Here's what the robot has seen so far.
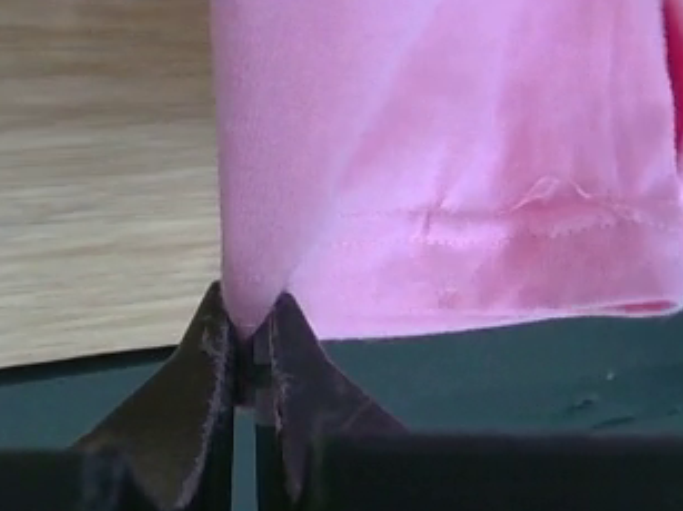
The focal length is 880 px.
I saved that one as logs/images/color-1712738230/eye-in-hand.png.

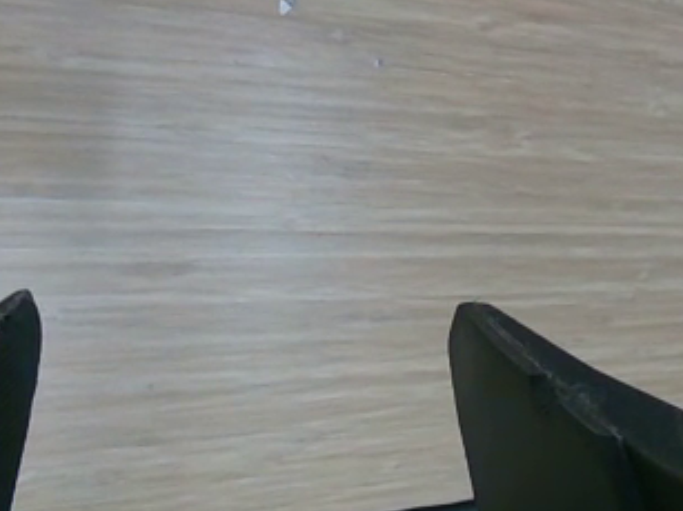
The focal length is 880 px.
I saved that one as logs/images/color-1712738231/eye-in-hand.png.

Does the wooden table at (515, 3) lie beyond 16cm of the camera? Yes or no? yes
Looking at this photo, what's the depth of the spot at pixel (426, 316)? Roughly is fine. approximately 38cm
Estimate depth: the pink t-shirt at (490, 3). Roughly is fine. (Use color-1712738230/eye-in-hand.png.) approximately 20cm
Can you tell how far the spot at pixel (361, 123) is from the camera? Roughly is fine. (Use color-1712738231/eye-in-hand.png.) approximately 34cm
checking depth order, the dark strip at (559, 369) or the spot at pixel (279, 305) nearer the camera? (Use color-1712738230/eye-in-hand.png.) the spot at pixel (279, 305)
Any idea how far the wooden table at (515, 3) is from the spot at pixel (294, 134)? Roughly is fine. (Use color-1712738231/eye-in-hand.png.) approximately 11cm
